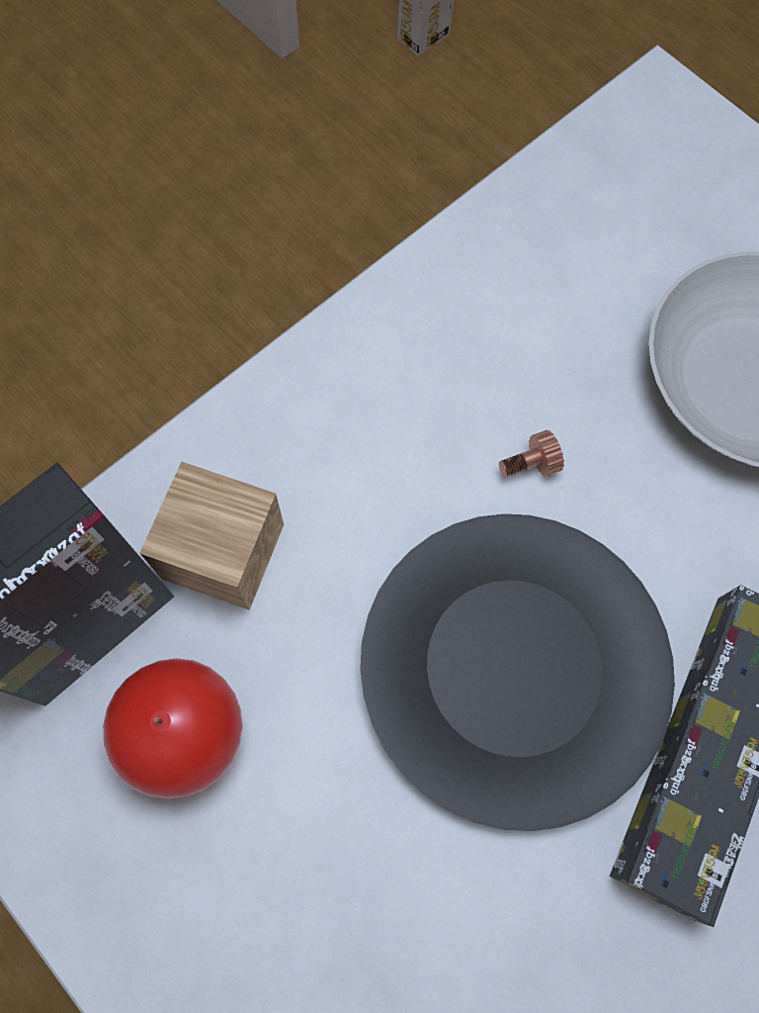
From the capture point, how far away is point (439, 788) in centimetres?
50.6

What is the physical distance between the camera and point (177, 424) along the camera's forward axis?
0.59 m

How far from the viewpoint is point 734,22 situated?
1761mm

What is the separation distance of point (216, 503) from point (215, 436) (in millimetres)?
92

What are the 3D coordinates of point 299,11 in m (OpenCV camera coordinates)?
(-0.159, -0.987, 1.743)

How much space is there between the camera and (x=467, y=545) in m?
0.56

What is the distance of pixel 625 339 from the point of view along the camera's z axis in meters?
0.62

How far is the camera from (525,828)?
50.0cm

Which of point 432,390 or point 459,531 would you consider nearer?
point 459,531

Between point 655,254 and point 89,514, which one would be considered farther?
point 655,254

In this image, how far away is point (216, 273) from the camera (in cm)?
154.2

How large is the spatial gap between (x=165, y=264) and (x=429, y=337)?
1.06 m

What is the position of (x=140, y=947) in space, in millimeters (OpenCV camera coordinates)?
(-133, 246, 488)

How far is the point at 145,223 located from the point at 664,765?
1.39 meters

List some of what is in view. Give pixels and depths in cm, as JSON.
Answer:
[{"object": "box", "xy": [702, 773], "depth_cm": 49.0}, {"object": "plate", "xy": [517, 672], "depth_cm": 53.9}]

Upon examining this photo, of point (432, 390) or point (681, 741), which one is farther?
point (432, 390)

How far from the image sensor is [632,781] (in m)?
0.51

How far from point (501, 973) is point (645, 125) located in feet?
2.00
